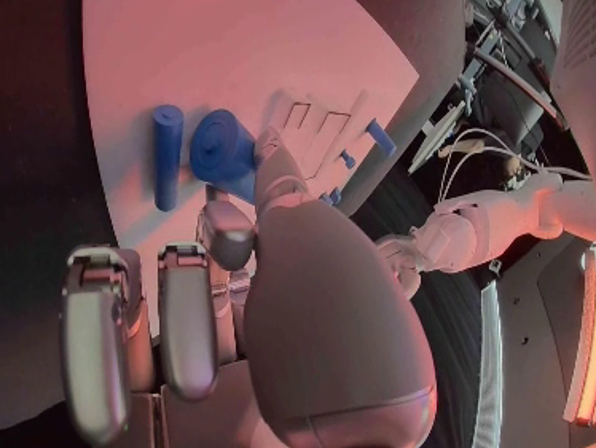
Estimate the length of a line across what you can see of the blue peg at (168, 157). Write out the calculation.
True size ~ 4.9 cm
Edges: (168, 106), (168, 211)
Apparent size = 211 - 106 = 105 px
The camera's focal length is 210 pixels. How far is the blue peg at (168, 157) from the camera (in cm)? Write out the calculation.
Distance from the camera = focal length * true size / apparent size = 210 * 4.9 / 105 = 9.8 cm
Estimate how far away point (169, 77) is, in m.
0.079
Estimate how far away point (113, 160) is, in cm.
8.5
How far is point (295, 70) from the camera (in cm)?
12.2
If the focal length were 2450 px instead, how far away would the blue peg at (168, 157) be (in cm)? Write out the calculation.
Distance from the camera = focal length * true size / apparent size = 2450 * 4.9 / 105 = 114.3 cm
